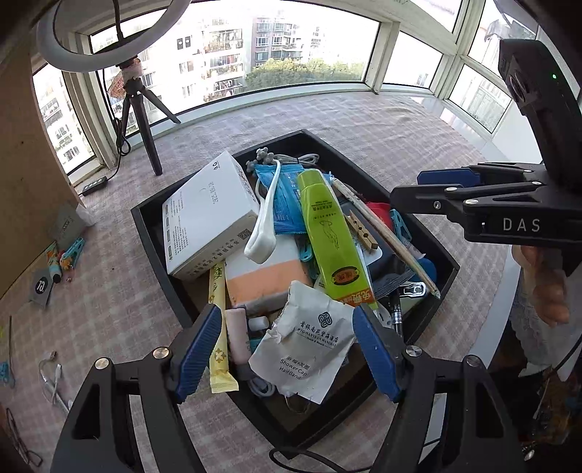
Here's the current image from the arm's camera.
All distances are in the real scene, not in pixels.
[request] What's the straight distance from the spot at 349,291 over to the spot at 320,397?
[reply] 0.100m
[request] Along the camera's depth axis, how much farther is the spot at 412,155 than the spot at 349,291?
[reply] 0.255m
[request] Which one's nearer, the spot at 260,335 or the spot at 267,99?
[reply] the spot at 260,335
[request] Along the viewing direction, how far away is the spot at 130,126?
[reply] 0.359m
